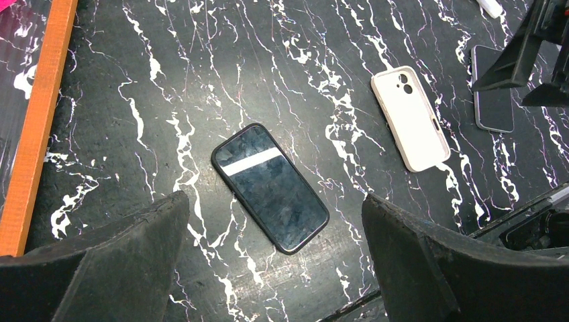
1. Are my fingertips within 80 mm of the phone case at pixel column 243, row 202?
nope
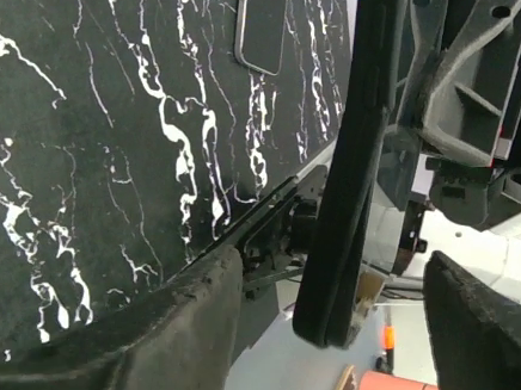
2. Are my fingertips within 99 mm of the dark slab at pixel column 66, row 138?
nope
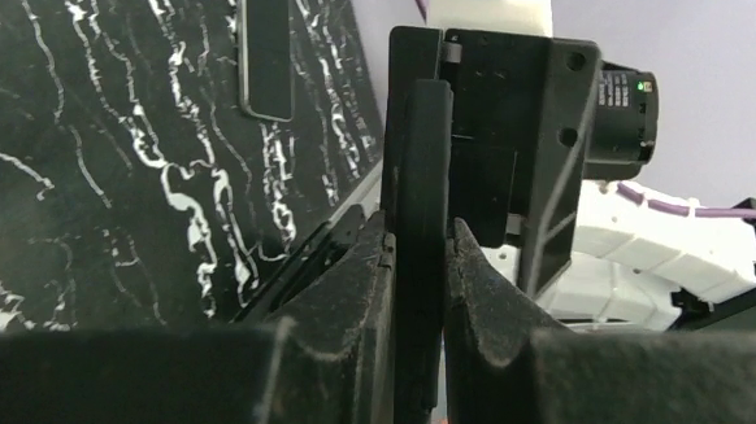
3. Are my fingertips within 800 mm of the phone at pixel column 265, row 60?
yep
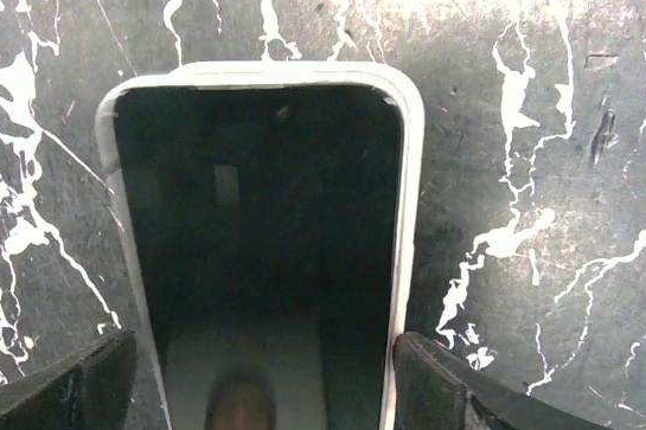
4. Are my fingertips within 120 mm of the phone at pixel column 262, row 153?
yep
